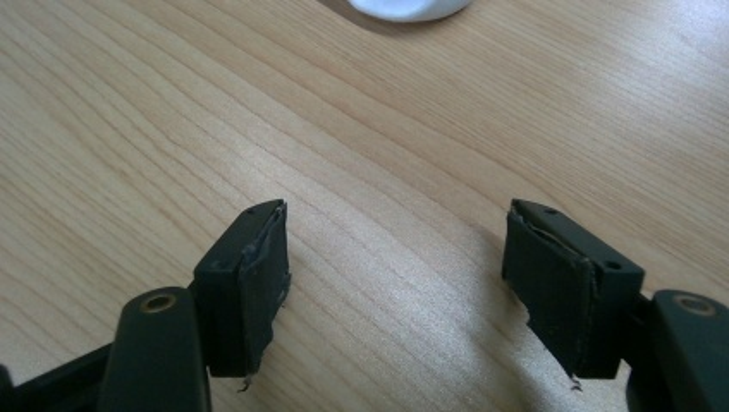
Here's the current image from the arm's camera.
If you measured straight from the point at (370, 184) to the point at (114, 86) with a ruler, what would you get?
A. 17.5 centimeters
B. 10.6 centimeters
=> B.
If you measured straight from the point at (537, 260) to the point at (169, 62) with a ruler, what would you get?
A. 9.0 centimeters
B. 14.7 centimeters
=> B.
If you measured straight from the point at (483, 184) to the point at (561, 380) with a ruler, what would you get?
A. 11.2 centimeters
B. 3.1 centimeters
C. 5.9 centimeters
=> C.
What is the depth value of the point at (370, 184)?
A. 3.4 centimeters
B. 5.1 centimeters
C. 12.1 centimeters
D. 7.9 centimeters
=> C.
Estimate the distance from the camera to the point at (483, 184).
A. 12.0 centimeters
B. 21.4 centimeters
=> A.
